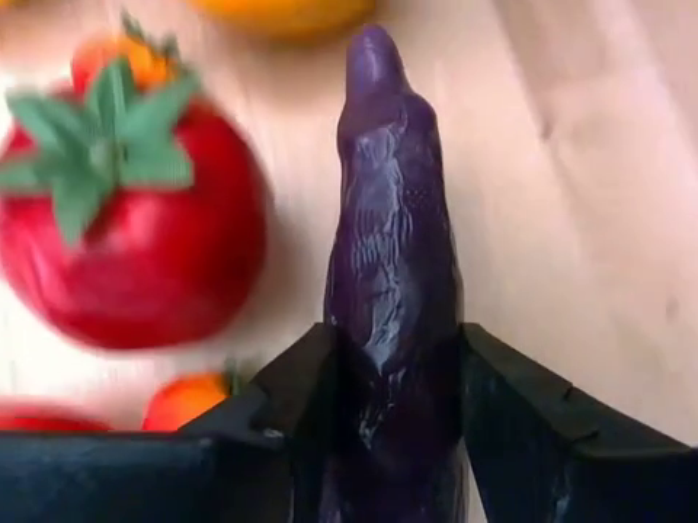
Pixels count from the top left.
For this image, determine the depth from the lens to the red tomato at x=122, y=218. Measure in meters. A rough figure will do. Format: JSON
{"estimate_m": 0.10}
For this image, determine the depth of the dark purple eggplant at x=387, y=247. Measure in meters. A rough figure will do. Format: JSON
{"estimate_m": 0.10}
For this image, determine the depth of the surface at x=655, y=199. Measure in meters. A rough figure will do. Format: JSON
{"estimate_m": 0.16}
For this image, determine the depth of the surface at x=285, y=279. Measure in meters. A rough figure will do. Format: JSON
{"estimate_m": 0.15}
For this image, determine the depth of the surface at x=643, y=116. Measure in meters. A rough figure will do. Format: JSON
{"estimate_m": 0.17}
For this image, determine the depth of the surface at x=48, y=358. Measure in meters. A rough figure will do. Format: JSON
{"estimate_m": 0.15}
